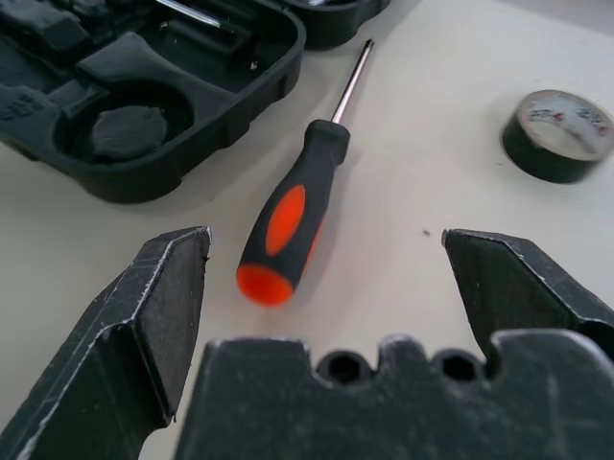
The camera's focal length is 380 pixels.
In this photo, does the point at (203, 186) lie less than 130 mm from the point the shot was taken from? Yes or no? No
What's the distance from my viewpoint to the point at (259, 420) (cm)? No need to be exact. Roughly 4 cm
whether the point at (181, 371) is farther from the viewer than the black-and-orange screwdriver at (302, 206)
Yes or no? No
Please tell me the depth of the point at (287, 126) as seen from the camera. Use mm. Roughly 212 mm
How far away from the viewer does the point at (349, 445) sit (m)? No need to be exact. Roughly 0.04 m
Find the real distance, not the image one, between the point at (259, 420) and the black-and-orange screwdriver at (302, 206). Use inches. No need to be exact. Roughly 5 in
